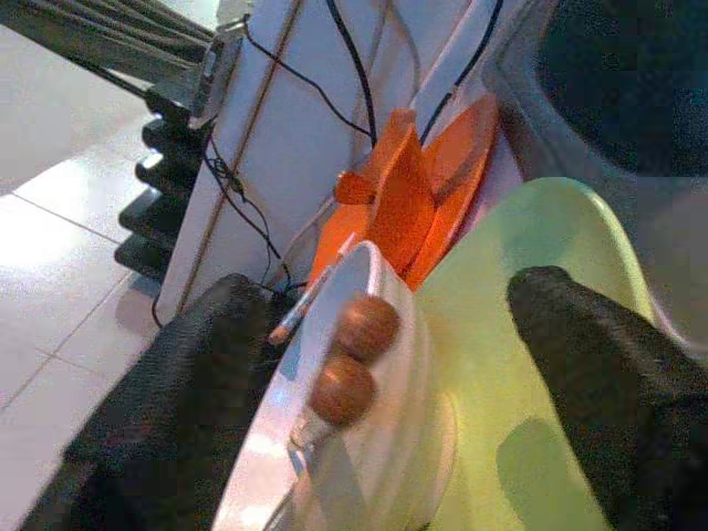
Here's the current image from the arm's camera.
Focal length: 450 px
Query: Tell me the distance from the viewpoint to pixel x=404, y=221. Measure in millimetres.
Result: 323
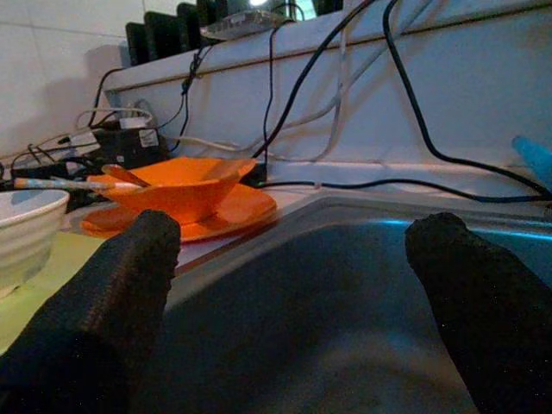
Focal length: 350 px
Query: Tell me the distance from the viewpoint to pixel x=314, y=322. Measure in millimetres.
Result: 377
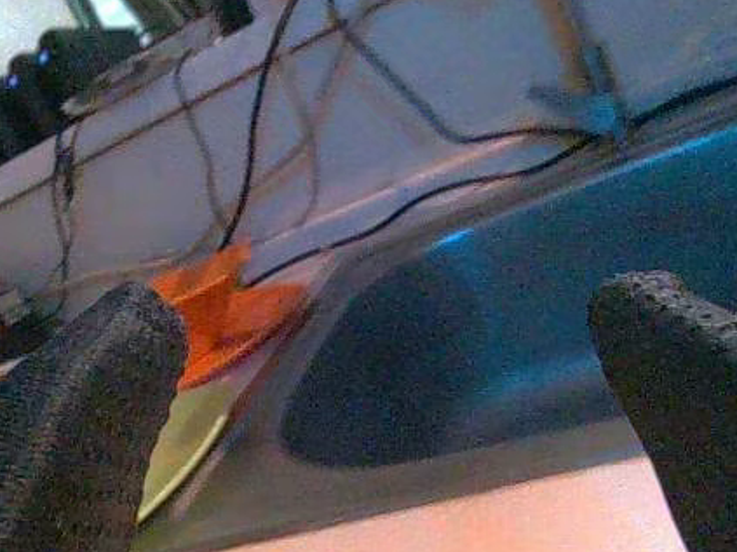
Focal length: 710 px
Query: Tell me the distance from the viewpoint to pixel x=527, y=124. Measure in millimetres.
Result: 627
